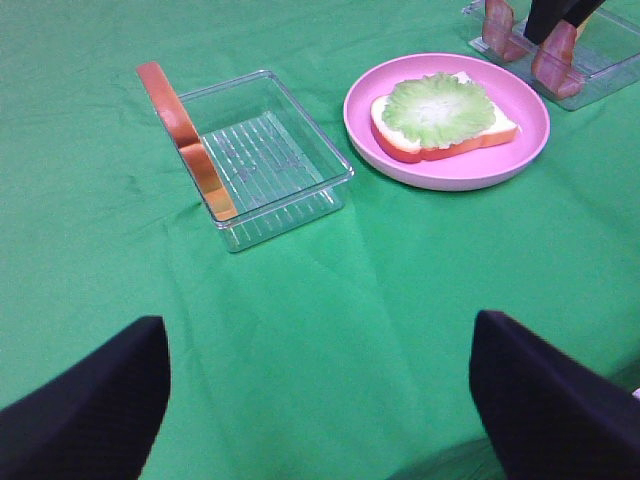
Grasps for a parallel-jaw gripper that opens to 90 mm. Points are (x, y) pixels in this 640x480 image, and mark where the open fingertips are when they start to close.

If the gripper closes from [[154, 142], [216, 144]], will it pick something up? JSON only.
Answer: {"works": false, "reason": "off_balance"}

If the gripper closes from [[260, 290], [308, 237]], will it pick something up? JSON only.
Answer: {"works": false, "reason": "misses"}

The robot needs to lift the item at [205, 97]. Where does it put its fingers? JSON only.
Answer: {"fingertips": [[286, 149], [334, 135]]}

